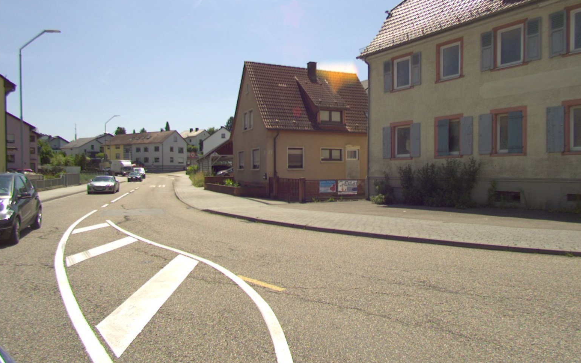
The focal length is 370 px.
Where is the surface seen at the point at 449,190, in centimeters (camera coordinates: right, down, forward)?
(637, 34, 1488)

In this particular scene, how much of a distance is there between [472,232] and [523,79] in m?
7.47

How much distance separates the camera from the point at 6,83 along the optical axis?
2372 cm

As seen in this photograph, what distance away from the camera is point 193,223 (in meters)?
12.6

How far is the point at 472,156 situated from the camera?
14.8 m

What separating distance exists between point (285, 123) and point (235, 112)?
6.85 meters

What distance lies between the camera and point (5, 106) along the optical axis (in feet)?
78.2

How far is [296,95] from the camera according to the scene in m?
26.2

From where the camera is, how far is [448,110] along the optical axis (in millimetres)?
15506

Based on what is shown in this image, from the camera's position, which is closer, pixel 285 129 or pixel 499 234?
pixel 499 234

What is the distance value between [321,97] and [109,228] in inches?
710

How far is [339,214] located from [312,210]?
1693 millimetres

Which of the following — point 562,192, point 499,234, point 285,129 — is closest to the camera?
point 499,234

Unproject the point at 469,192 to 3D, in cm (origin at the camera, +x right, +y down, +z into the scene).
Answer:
(707, 41, 1471)

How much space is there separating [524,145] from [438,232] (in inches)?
271

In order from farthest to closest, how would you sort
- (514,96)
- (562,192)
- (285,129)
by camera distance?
(285,129), (514,96), (562,192)

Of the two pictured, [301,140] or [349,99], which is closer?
[301,140]

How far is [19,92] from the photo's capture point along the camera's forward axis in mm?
21187

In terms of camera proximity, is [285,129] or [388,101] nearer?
[388,101]

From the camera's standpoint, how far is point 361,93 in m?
29.0

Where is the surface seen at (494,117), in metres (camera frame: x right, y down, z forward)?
(7.76, -2.38, 14.08)

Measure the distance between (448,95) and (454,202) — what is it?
443 centimetres

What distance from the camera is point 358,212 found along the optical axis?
14.4 m
